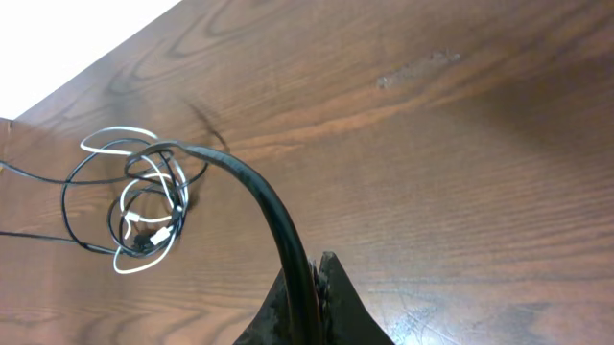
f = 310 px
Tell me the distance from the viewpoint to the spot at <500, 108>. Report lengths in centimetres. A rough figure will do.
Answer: Approximately 27 cm.
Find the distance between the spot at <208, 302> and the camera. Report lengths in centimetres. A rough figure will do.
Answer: Approximately 40 cm.
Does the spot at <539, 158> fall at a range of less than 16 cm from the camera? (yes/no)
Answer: No.
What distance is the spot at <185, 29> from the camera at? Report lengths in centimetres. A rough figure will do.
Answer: Approximately 54 cm.
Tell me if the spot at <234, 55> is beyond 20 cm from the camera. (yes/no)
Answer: Yes.
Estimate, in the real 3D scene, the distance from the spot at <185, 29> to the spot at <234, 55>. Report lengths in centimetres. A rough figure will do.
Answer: Approximately 15 cm.
